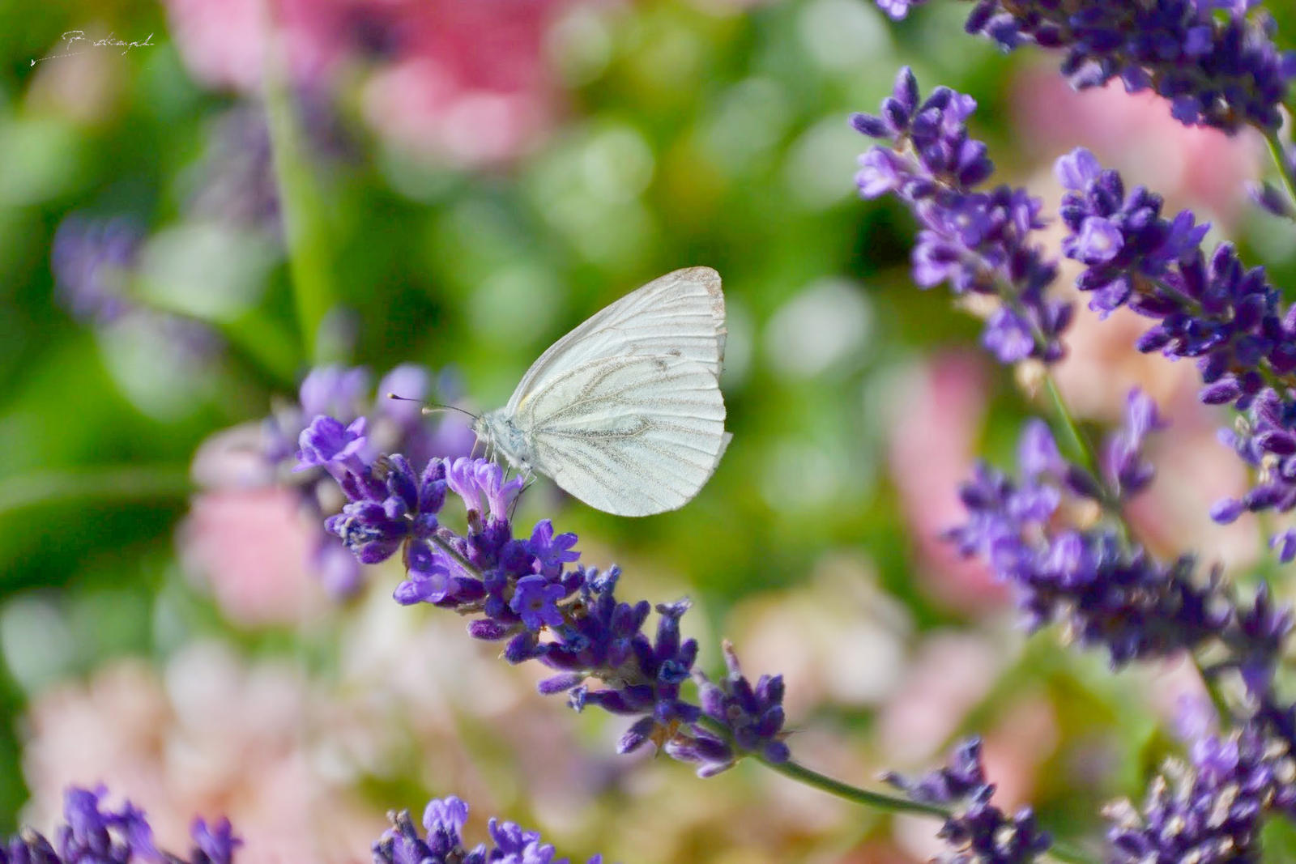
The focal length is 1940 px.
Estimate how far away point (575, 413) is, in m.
0.243
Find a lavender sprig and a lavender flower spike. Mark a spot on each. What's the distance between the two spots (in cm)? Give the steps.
Lavender sprig: pixel (543, 602), depth ≈ 17.0 cm
Lavender flower spike: pixel (965, 218), depth ≈ 18.1 cm
Offset across the image ≈ 5.2 cm
Depth offset = 18.1 - 17.0 = 1.1 cm
Distance = √(offset across the image² + depth offset²) = √(5.2² + 1.1²) = 5.3 cm
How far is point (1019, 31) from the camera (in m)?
0.176
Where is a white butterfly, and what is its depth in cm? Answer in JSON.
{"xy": [626, 399], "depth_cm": 24.0}
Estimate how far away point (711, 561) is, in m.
0.323
